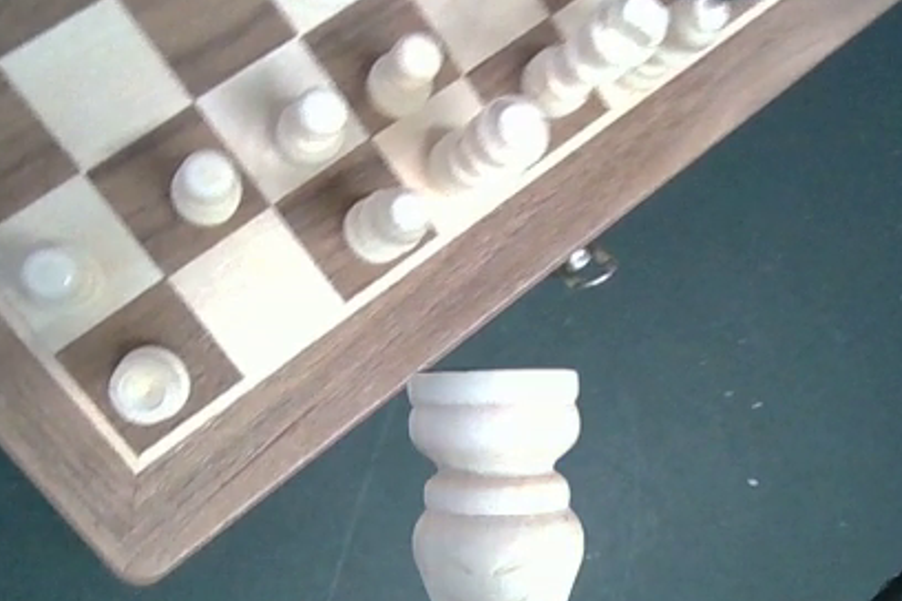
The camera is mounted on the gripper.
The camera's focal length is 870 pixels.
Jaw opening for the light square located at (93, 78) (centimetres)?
~3.0 cm
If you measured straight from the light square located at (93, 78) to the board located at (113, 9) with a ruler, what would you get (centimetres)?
~1.7 cm
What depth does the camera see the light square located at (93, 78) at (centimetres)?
~19.8 cm
